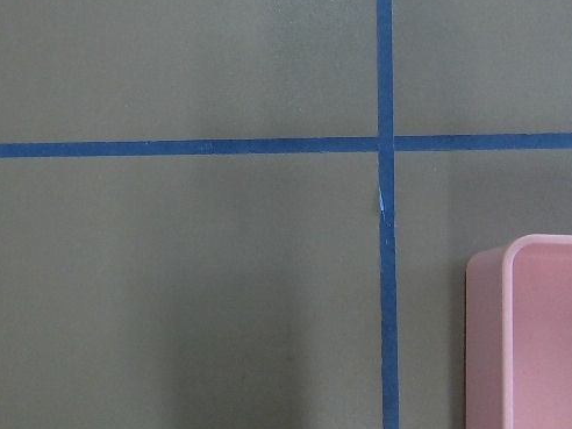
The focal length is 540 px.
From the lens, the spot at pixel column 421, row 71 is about 359 mm away.
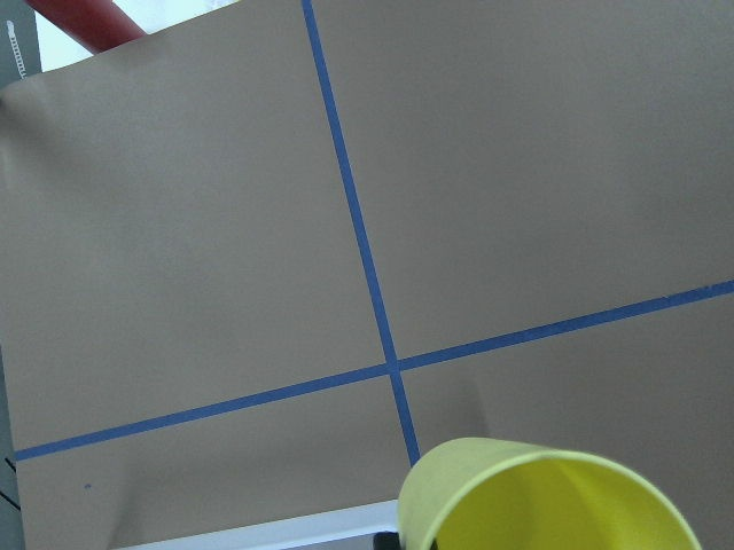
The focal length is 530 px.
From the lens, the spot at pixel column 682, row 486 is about 411 mm away.
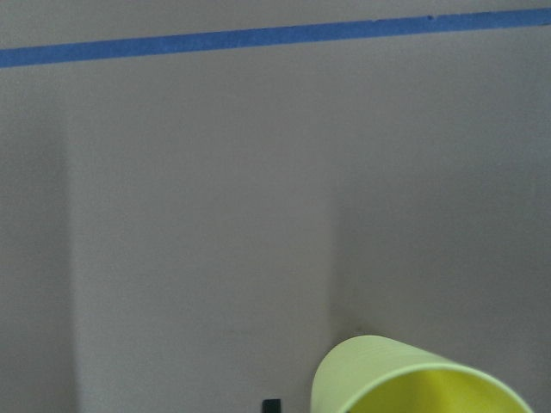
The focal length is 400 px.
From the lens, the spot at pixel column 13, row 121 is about 203 mm away.
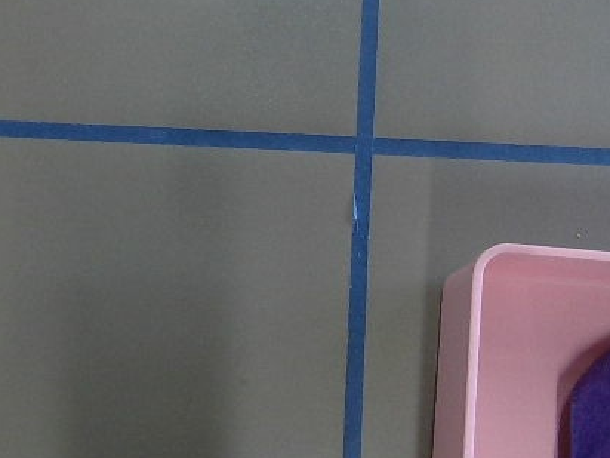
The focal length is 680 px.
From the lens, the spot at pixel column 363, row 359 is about 397 mm away.
